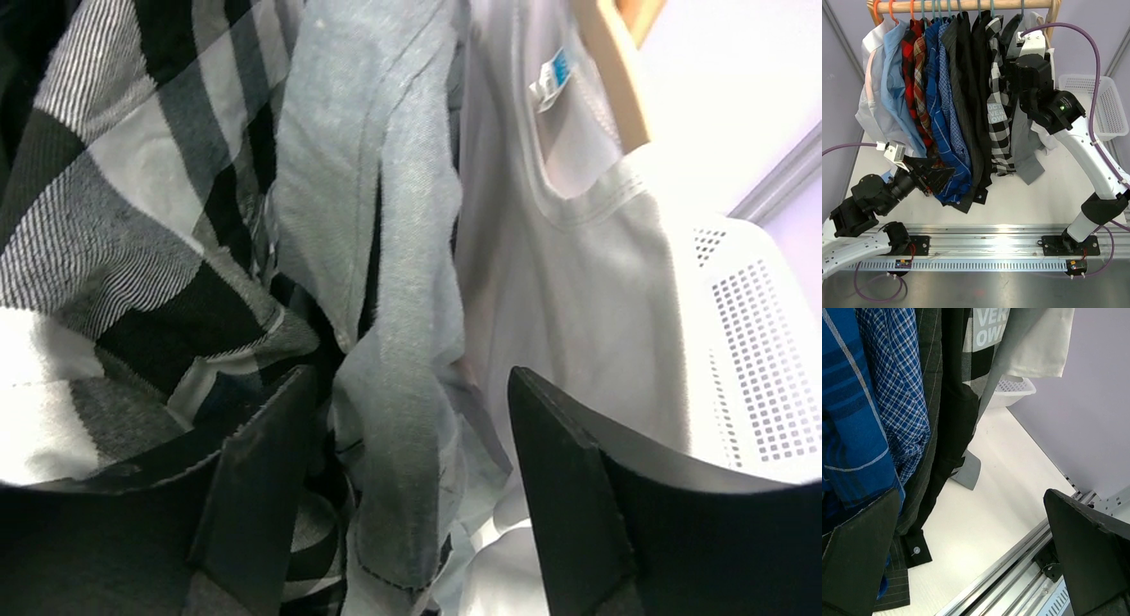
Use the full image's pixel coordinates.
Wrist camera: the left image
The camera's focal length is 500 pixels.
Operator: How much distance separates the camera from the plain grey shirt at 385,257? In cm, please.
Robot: 11.9
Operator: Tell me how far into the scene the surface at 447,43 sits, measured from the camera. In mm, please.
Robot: 141
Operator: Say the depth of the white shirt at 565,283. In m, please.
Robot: 0.240
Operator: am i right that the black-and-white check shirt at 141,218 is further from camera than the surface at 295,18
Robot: No
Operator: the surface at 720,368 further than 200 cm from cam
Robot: No
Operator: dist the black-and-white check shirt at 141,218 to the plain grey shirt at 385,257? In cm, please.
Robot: 6.4
